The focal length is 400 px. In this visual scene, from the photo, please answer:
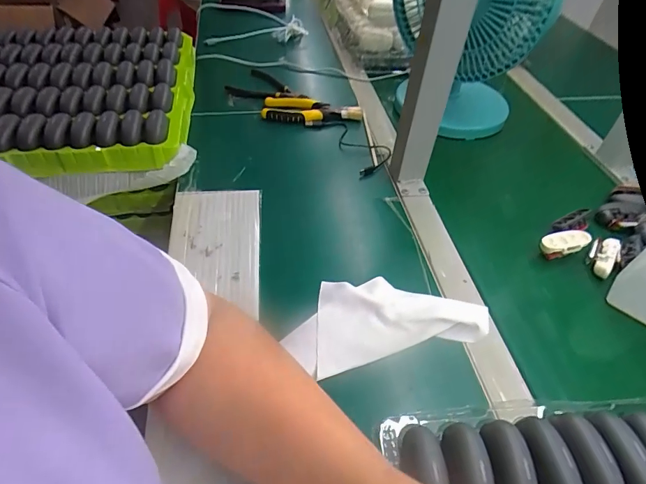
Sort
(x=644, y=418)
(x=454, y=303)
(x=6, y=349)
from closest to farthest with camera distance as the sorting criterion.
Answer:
1. (x=6, y=349)
2. (x=644, y=418)
3. (x=454, y=303)

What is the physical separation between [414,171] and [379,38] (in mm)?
349

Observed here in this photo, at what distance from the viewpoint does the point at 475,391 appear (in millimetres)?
373

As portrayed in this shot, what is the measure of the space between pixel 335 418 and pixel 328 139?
50.2 centimetres

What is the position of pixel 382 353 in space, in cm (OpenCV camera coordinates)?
(5.9, 11.1, 39.3)

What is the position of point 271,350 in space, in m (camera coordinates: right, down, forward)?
(-0.039, 0.081, 0.296)

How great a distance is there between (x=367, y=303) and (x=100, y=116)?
17.21 inches

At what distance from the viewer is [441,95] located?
47.6cm

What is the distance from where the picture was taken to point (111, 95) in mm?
579

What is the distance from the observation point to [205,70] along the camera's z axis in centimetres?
78.7

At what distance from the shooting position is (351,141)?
0.630 m

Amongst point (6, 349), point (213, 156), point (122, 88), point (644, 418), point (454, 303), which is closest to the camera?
point (6, 349)

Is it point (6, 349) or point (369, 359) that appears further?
point (369, 359)

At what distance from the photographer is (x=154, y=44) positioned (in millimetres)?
678

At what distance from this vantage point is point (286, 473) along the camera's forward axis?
0.264 m

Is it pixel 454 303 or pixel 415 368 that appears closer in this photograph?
pixel 415 368

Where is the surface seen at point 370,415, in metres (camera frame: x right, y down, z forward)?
(0.042, 0.154, 0.352)

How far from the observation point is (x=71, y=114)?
1.784ft

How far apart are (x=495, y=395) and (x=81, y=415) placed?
0.336 metres

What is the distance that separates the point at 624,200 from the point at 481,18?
0.305 metres

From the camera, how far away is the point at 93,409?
0.601ft

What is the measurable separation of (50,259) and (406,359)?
31.3cm

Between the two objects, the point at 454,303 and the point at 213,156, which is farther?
the point at 213,156
